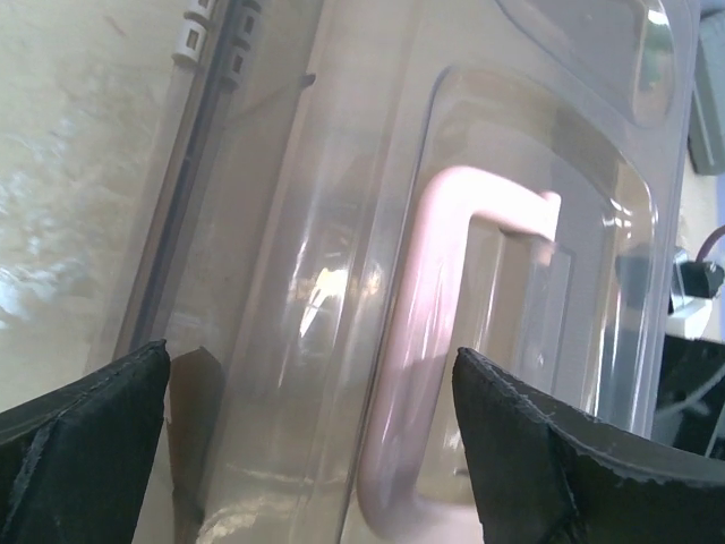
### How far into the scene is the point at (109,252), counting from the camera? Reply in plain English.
It's about 10.9 inches away.

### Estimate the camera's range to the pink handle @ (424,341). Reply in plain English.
Depth: 5.3 inches.

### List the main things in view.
Clear plastic lid, pink handle, black gripper fingers, beige surface

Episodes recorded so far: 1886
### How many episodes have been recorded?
1886 episodes have been recorded so far.

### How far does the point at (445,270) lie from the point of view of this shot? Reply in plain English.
Its depth is about 5.4 inches.

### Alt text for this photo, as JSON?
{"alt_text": "Black gripper fingers over a clear plastic lid with a pale pink handle"}

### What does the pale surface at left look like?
Mottled beige, with shiny patches

